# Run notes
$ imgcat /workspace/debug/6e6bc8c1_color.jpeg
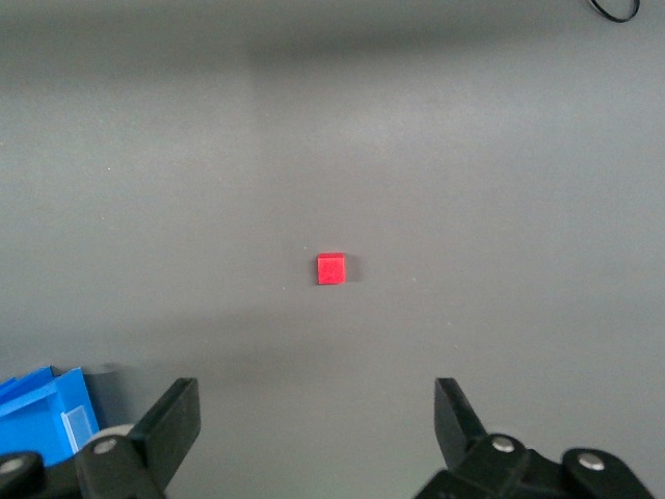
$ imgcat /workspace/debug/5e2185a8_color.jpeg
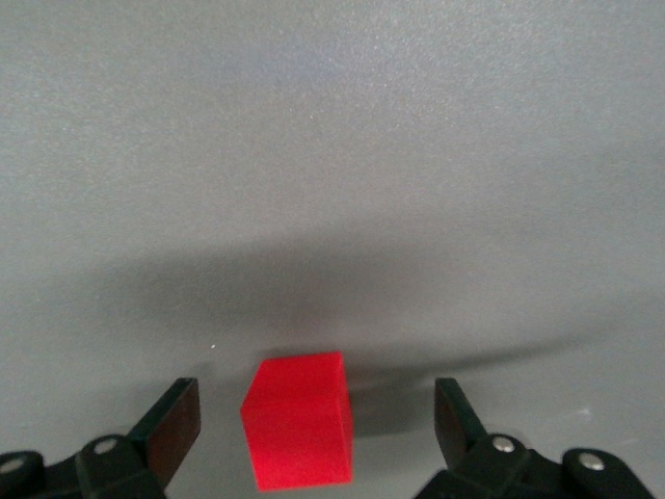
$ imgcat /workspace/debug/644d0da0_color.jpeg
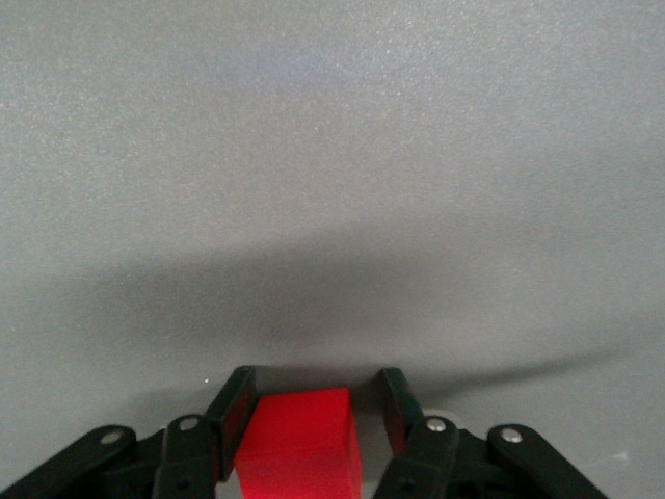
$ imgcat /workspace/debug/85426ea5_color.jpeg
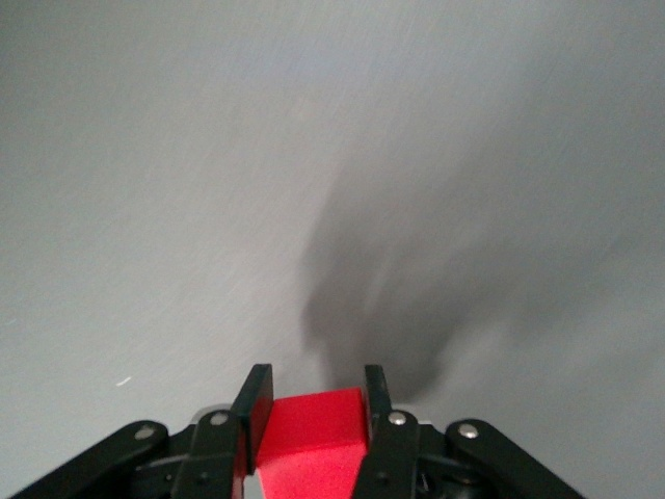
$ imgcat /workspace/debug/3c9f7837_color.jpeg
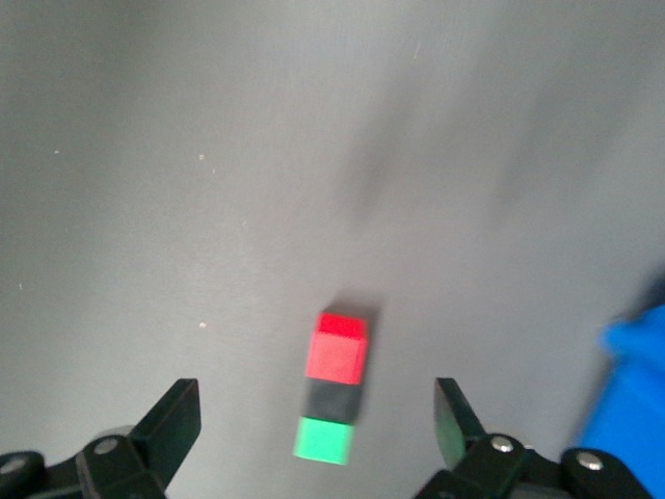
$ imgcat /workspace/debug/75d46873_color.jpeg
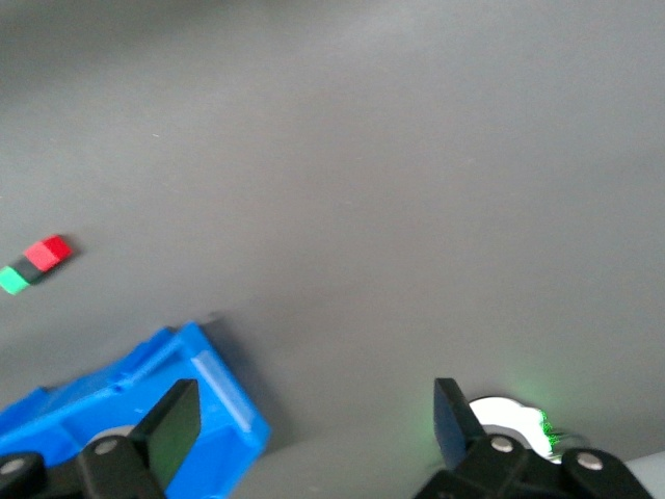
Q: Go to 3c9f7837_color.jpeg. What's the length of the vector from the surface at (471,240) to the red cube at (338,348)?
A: About 12.4 cm
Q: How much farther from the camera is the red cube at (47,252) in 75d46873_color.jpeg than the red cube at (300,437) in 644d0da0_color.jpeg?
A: 46.6 cm
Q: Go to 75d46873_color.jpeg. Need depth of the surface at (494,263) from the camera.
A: About 64.7 cm
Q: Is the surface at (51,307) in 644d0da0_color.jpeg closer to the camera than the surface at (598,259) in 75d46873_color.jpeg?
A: Yes
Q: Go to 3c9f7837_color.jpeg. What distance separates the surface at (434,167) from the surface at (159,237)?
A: About 20.9 cm
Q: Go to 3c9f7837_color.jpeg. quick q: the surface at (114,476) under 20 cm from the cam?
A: Yes
